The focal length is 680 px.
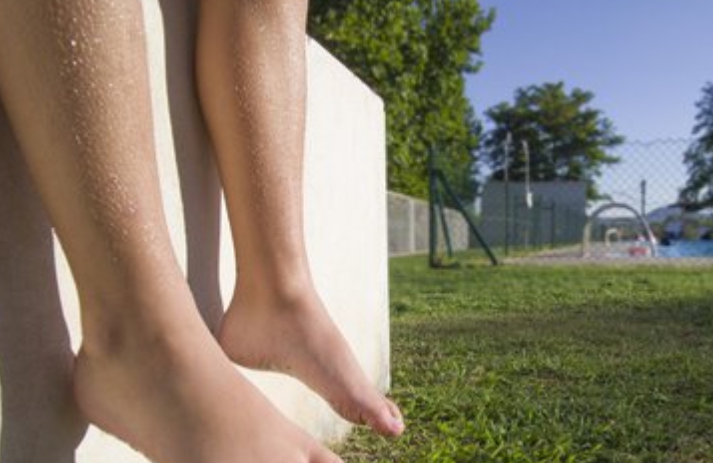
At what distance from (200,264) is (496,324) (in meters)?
2.41

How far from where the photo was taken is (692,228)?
27540 mm

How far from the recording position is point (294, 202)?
952 mm

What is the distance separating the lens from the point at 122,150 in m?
0.66

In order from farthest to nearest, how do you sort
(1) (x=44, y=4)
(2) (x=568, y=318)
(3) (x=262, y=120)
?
1. (2) (x=568, y=318)
2. (3) (x=262, y=120)
3. (1) (x=44, y=4)

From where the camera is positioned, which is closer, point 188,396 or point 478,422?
point 188,396

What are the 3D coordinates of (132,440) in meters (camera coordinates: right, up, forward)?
(-0.22, -0.21, 0.69)

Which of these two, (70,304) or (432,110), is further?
(432,110)

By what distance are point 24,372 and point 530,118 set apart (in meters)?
40.6

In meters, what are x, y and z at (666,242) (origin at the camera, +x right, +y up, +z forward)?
(10.01, -0.33, 21.07)

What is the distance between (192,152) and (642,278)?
4984 millimetres

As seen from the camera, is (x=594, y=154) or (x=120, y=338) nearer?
(x=120, y=338)

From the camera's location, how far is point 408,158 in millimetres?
13701

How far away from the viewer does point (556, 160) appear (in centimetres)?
3874

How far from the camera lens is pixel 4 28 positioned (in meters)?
0.62

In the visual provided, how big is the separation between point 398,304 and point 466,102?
1215 centimetres

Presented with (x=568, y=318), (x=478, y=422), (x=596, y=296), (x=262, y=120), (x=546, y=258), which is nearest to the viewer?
(x=262, y=120)

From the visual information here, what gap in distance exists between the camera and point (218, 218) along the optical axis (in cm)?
101

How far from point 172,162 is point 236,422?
343 mm

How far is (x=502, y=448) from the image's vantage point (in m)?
1.38

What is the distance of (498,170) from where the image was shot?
1594 inches

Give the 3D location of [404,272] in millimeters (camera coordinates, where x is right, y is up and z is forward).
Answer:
(531, -448, 7323)

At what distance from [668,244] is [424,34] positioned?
11470 mm
